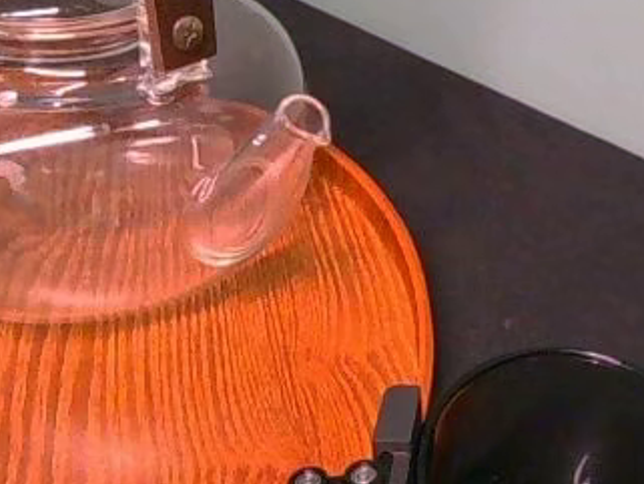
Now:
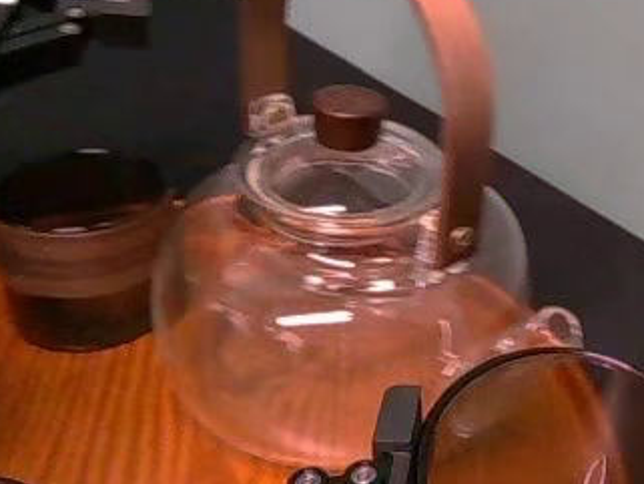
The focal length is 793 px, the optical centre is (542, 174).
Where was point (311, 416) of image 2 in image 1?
[42, 262]
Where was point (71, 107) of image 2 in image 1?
out of view
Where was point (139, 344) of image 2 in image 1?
out of view
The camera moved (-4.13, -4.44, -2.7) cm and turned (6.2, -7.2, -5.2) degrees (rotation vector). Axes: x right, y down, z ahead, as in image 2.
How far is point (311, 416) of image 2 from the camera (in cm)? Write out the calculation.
Same point in image 1: (42, 262)
Lens distortion: small
Without the rotation = (42, 262) rotated by (-6.2, 7.2, 5.2) degrees = (157, 302)
Disparity in x = 157 - 311 = -154 px
Pixels from centre = 157 - 542 = -385 px
Depth = (focal length * move right - pixels from centre * move ahead) / disparity = (793 * (-4.13) - (-385) * (-2.7)) / (-154) = (-3275.09 - 1039.5) / (-154) = -4314.59 / (-154) = 28.0 cm
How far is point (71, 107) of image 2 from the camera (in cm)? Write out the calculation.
Same point in image 1: out of view, so can't triangulate
Depth: about 53.4 cm
